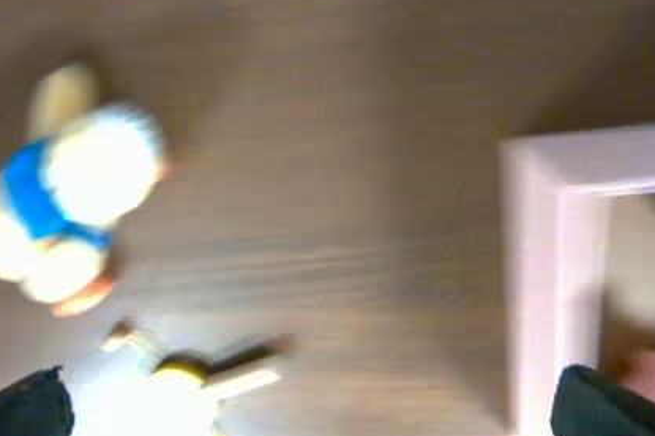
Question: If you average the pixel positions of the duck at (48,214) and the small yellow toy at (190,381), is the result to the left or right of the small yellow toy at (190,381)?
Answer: Left

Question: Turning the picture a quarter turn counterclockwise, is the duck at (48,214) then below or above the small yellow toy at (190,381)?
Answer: Below

